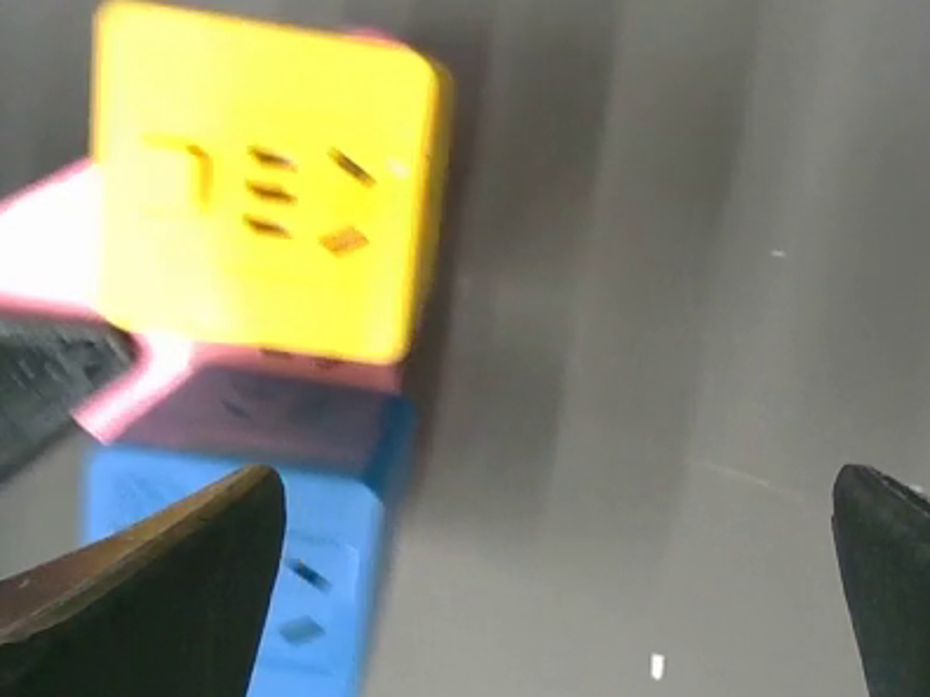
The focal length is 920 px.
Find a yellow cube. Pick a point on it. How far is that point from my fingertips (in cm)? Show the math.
Where the fingertips would meet: pixel (556, 485), depth: about 14.9 cm
Yellow cube: pixel (268, 153), depth: about 16.7 cm
Ahead = object depth - fingertip depth = 16.7 - 14.9 = 1.8 cm
Right of the fingertips: about -5.3 cm
Down from the fingertips: about -5.8 cm
Distance = sqrt(ahead^2 + right^2 + down^2) = sqrt(1.8^2 + (-5.3)^2 + (-5.8)^2) = 8.1 cm
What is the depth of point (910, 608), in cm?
11.7
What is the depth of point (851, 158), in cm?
21.4
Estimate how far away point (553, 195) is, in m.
0.245
